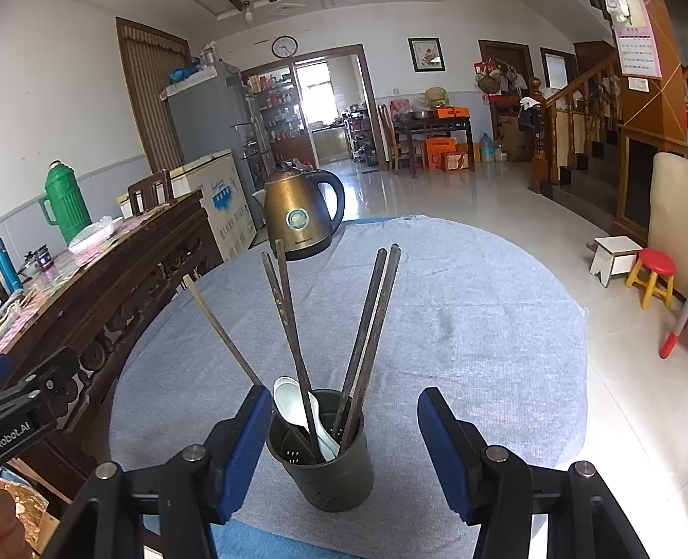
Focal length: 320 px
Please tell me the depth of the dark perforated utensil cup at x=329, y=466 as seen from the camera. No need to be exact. around 20 cm
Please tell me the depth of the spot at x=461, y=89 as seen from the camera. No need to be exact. around 398 cm
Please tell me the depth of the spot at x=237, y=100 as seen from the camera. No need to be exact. around 284 cm
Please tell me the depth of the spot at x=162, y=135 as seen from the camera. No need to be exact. around 241 cm
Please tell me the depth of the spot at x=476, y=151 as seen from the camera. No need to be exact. around 418 cm
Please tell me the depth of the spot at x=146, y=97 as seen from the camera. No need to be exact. around 213 cm
